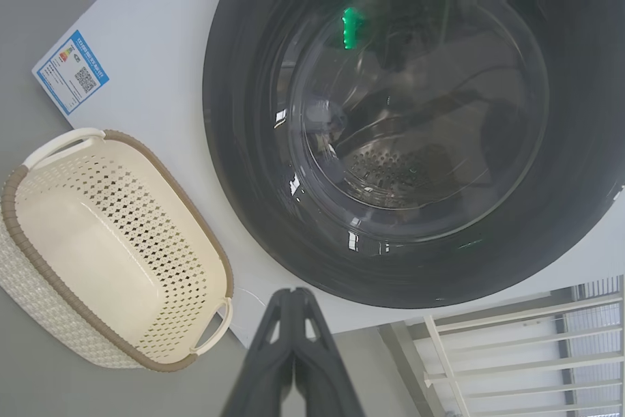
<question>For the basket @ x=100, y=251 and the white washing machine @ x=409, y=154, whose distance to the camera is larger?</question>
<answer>I'd go with the basket.</answer>
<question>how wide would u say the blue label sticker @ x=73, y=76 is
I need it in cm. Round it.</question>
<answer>The blue label sticker @ x=73, y=76: about 7 cm.</answer>
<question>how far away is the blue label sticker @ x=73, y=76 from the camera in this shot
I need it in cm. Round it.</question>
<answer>Estimated at 45 cm.</answer>
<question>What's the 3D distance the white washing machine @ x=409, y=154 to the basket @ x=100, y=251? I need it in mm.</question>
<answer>I'd say 471 mm.</answer>
